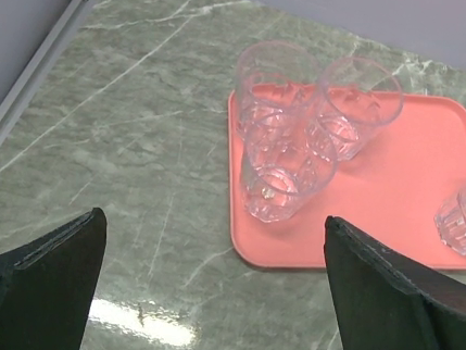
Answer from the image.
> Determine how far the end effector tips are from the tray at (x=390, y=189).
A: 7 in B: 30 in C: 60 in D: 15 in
D
